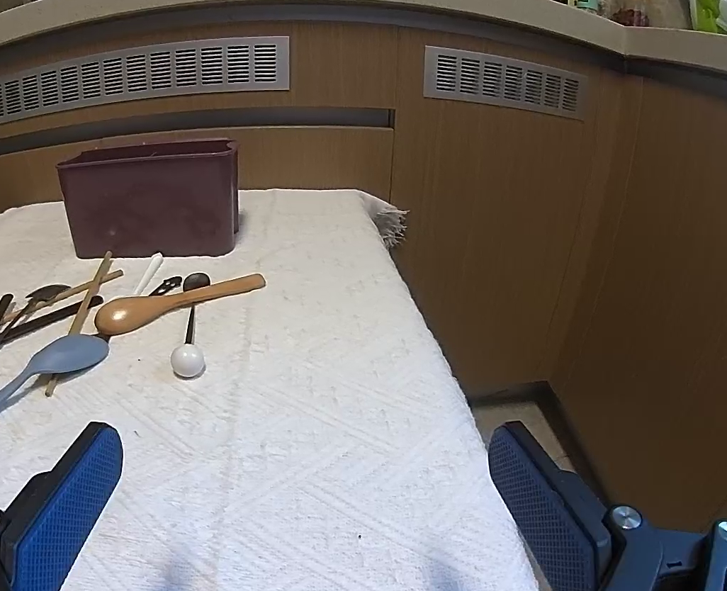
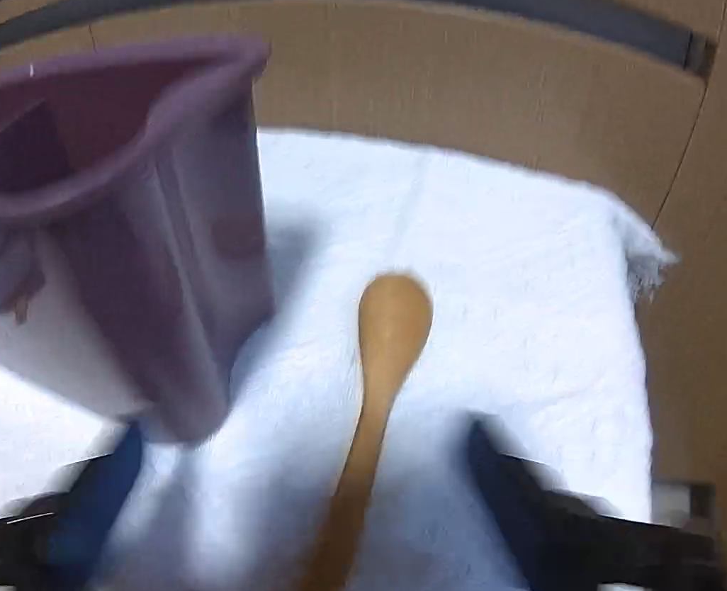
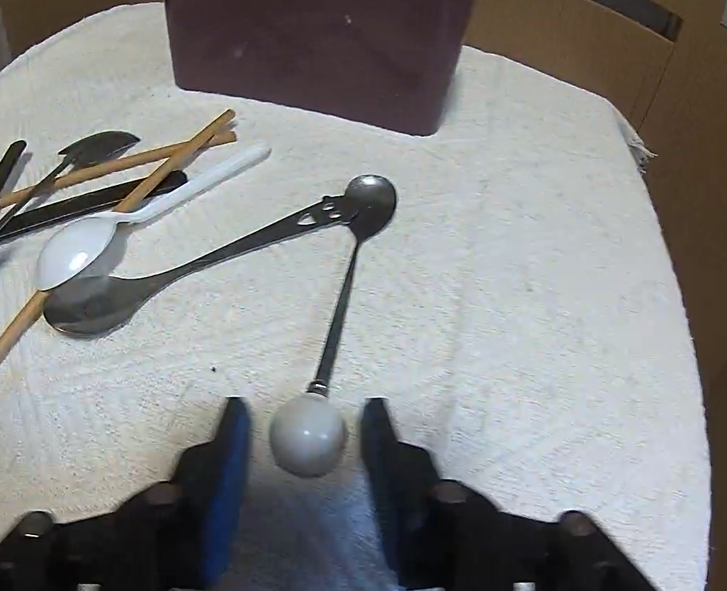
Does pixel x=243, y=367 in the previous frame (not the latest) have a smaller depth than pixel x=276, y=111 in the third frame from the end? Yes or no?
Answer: yes
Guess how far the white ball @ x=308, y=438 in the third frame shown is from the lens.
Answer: around 0.111 m
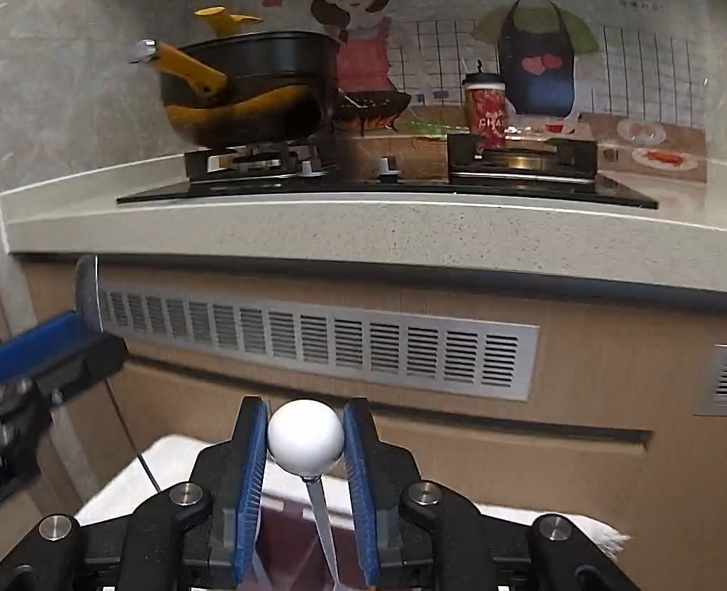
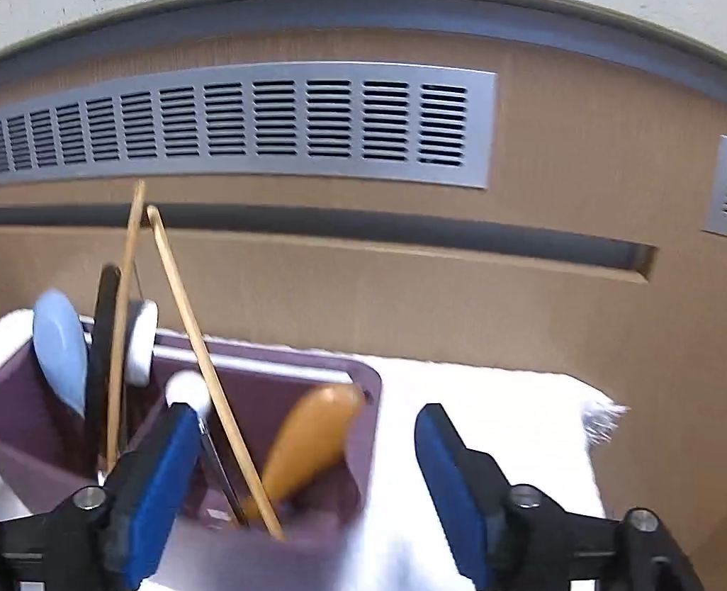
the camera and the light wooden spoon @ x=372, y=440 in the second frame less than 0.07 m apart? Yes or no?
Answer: no
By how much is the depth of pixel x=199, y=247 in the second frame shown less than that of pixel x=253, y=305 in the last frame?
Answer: 0.252 m
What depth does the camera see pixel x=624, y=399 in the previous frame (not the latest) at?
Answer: around 0.366 m
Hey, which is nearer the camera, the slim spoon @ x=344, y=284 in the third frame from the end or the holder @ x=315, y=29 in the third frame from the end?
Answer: the slim spoon
